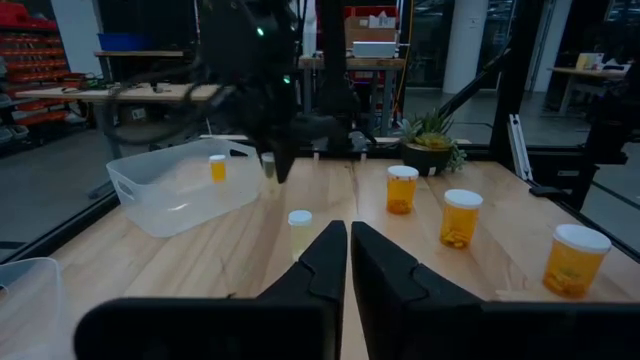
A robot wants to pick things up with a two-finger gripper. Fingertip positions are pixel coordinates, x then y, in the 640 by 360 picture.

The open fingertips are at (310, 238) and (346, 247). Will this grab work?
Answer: No

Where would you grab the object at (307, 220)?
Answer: [[280, 238], [320, 237]]

